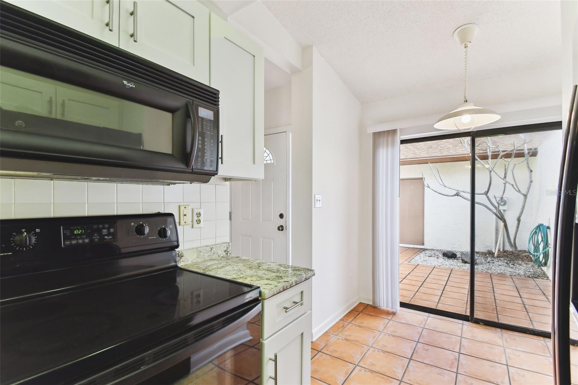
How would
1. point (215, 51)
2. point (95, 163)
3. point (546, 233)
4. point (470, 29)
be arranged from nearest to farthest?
point (95, 163), point (215, 51), point (470, 29), point (546, 233)

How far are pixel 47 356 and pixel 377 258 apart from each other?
10.4 ft

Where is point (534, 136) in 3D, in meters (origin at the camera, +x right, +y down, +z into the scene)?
(2.51, -0.57, 2.63)

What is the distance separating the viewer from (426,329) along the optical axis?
103 inches

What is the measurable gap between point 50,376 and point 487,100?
3.72 meters

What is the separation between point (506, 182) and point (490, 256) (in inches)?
32.5

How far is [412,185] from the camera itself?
347 centimetres

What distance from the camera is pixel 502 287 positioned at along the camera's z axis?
2783mm

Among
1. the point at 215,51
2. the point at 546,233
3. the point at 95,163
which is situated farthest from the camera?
the point at 546,233

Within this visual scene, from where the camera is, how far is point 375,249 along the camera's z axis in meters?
3.25

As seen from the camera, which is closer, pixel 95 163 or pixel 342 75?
pixel 95 163

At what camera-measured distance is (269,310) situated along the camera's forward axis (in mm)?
1085

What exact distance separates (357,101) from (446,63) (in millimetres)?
1086

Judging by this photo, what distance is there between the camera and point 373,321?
280 centimetres

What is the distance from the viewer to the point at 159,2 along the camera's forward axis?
1.07 metres

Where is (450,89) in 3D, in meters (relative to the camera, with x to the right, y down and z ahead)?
(1.87, -1.20, 2.99)

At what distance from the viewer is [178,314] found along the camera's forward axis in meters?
0.77

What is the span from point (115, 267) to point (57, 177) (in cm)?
41

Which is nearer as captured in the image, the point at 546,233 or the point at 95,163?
the point at 95,163

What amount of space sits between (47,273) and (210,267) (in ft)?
2.07

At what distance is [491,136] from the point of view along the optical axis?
2.82m

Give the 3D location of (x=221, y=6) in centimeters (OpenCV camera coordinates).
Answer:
(-42, -115, 159)

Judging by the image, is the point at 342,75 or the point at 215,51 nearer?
the point at 215,51
